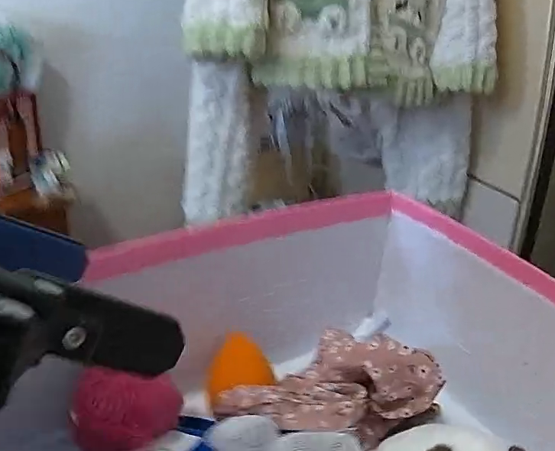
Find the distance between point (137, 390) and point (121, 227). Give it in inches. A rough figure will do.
Around 52 inches, point to point.

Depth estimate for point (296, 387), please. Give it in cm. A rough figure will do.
About 26 centimeters.

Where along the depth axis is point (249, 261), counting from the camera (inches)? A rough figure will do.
Its depth is about 12 inches.

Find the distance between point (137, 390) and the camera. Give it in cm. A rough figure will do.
I'd estimate 26 centimeters.

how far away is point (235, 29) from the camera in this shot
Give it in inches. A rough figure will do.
32 inches, roughly.

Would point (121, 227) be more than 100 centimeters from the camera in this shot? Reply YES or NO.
YES

